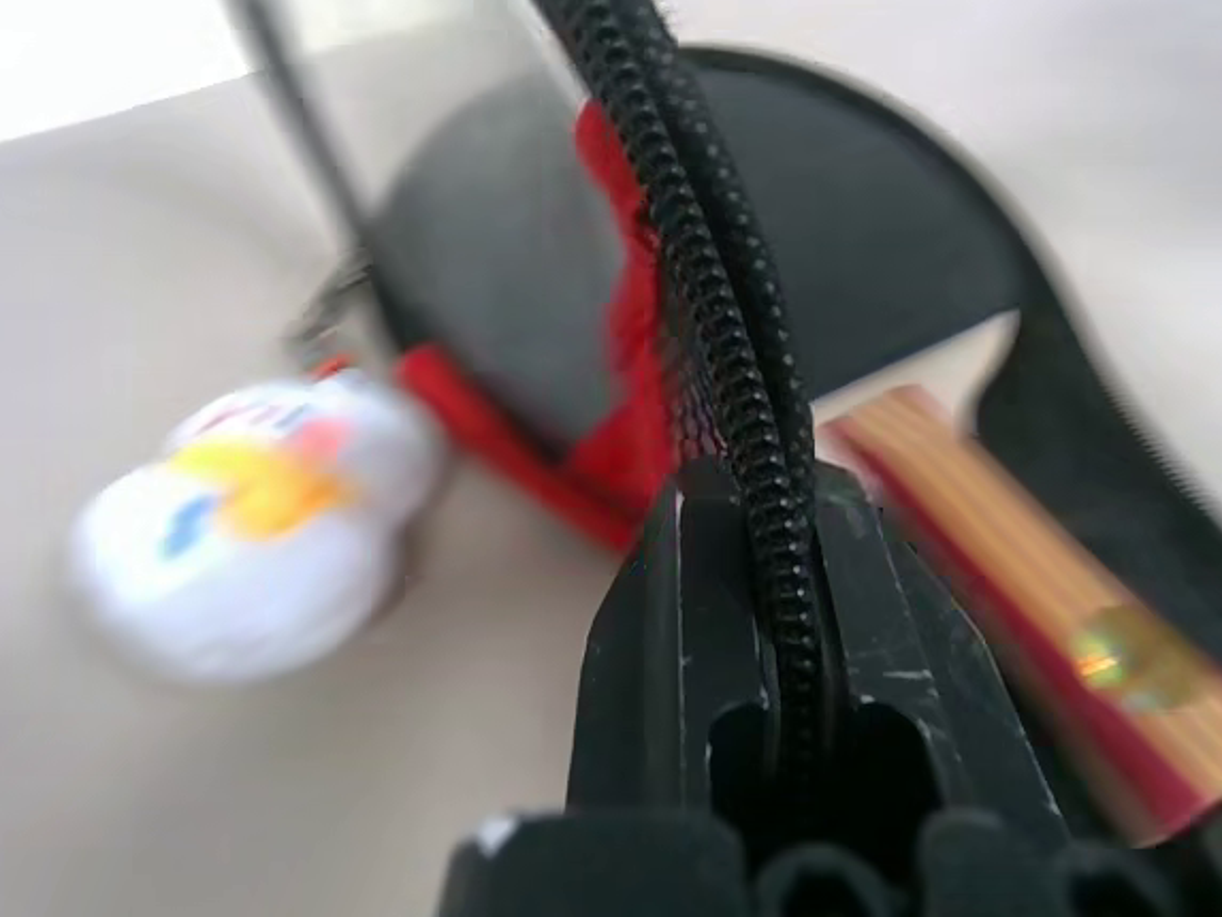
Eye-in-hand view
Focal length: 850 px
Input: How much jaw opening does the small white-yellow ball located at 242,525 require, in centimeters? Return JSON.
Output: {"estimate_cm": 7.5}
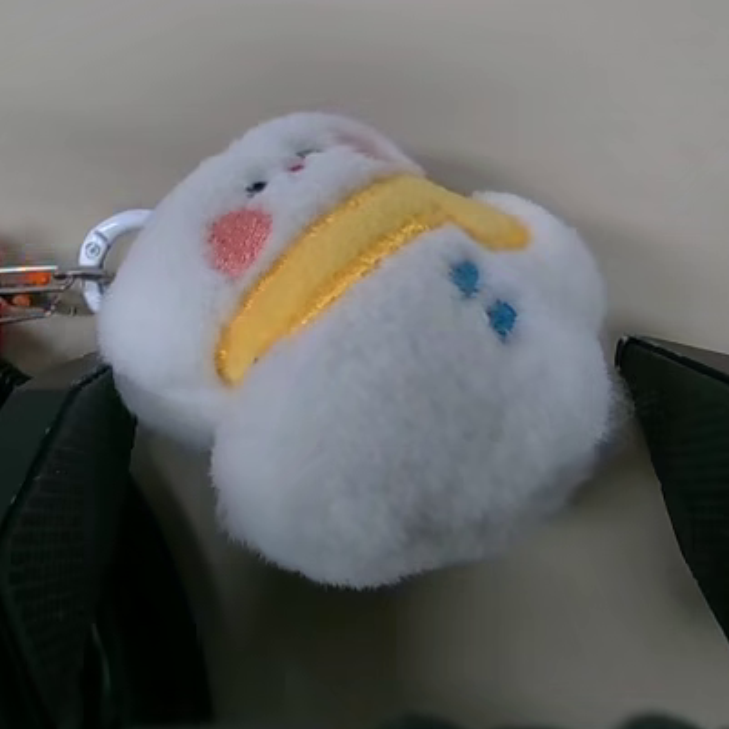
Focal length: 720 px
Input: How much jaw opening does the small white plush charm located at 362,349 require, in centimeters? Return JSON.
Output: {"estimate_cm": 5.6}
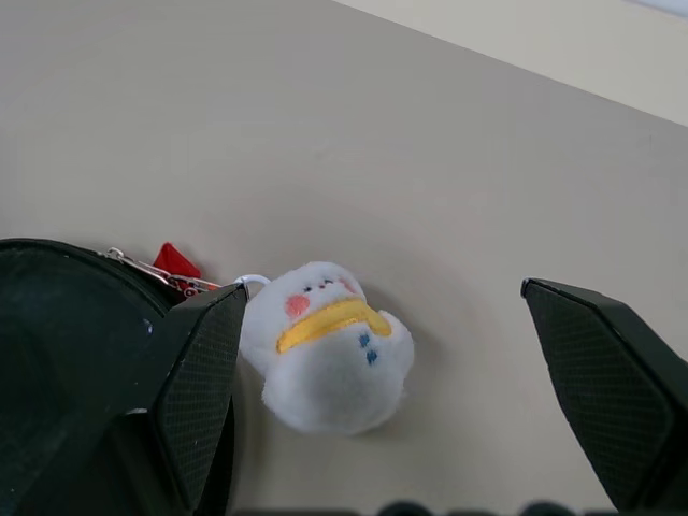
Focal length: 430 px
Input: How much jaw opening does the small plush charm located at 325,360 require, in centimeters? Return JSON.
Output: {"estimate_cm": 6.3}
